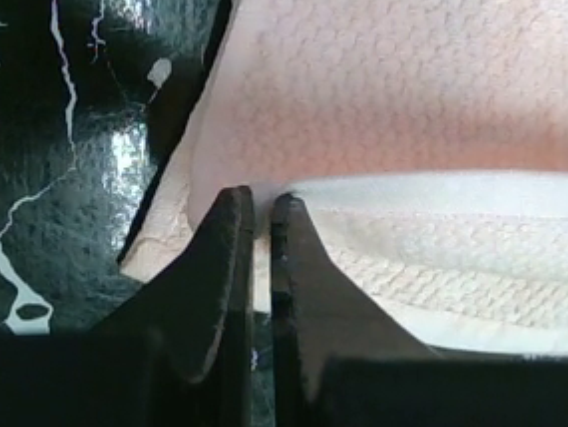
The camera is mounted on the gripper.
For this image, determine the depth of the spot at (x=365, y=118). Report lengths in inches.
7.8
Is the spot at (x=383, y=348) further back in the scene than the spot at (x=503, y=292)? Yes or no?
no
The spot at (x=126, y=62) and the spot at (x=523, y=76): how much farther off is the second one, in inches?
1.5
